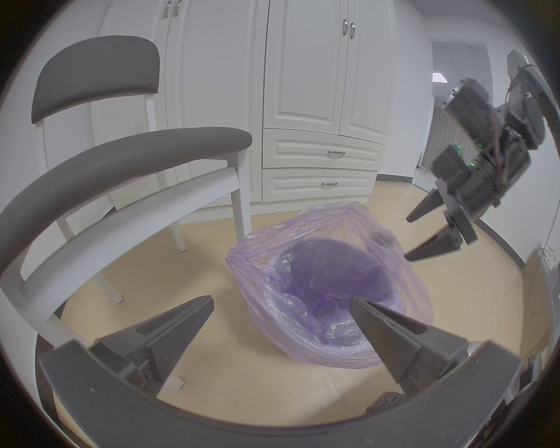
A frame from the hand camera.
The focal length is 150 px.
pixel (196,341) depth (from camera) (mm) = 305
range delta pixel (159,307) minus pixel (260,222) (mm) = -428
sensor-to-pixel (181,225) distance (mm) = 725
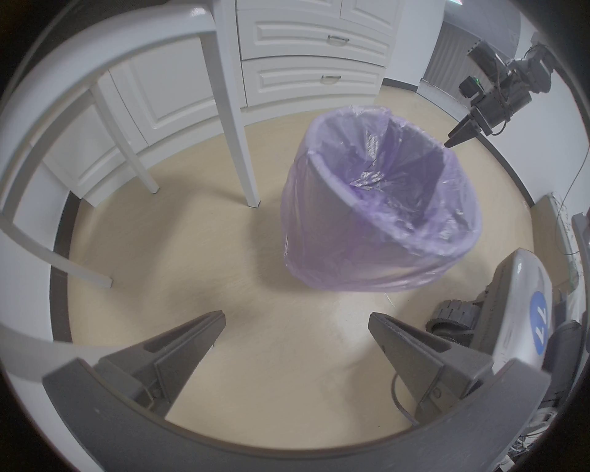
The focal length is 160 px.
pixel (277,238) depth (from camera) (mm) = 358
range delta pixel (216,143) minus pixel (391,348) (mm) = 457
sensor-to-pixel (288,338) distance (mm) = 270
